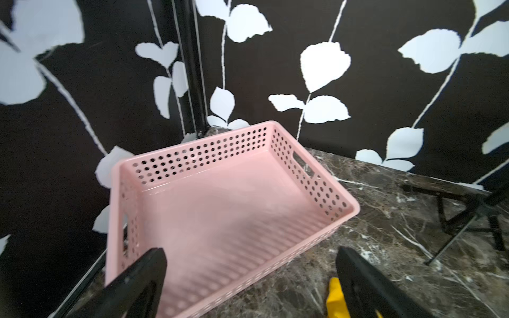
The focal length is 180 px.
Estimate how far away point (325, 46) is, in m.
0.352
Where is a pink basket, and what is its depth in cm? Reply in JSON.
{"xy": [220, 199], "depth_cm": 36.1}
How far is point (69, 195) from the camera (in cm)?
25.4
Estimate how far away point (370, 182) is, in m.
0.417
